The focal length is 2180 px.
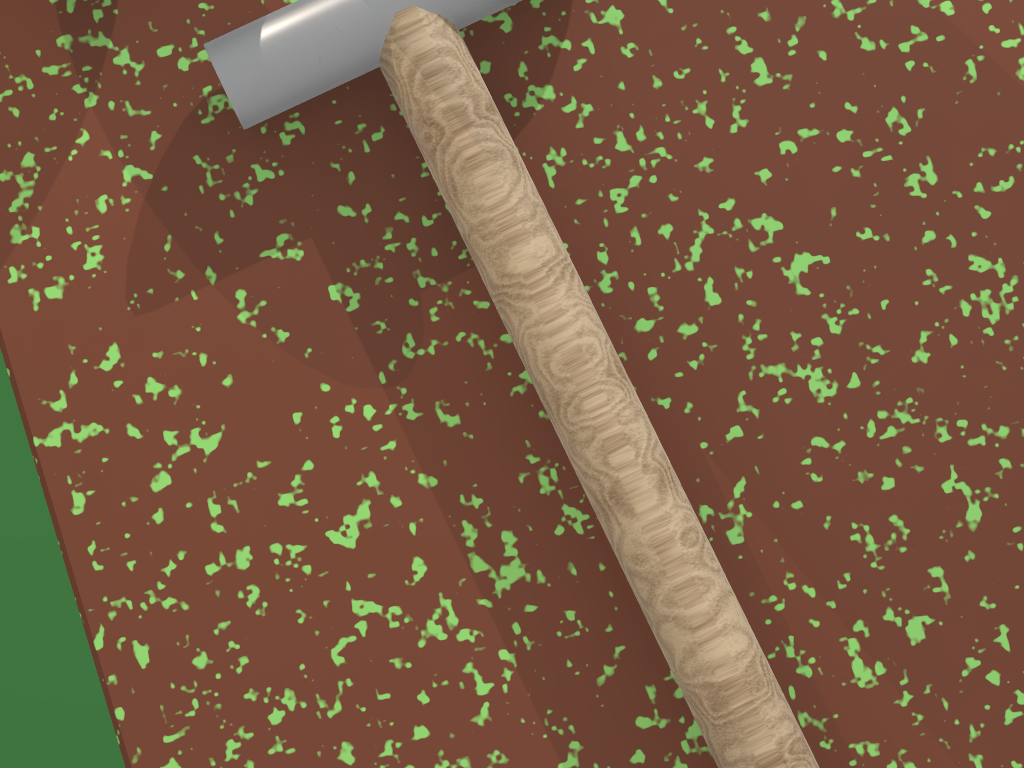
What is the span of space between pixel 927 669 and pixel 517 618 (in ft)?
0.381

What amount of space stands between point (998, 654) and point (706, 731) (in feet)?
0.289

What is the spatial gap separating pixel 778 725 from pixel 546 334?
123 millimetres

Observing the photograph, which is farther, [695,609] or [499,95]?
[499,95]

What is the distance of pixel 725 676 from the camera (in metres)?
0.587

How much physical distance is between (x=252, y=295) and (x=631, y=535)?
0.130 meters

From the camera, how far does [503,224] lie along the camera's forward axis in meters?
0.602

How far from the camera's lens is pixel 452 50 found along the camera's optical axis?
611 millimetres

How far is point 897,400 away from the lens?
62.1cm

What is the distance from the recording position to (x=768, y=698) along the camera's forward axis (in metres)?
0.588

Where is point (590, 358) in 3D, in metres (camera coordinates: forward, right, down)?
(0.598, 0.022, -0.007)

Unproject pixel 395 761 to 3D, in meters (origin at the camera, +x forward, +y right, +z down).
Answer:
(0.610, -0.033, 0.106)

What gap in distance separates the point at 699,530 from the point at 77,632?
0.998 metres

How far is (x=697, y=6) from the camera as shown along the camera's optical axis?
2.086 feet

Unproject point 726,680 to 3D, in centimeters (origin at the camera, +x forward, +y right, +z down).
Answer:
(58.7, 5.8, 8.0)

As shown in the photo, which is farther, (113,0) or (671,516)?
(113,0)

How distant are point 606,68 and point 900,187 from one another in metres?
0.092

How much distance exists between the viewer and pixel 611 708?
0.611 meters

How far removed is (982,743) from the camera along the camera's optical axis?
609 millimetres

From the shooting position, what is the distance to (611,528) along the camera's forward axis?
1.961 feet
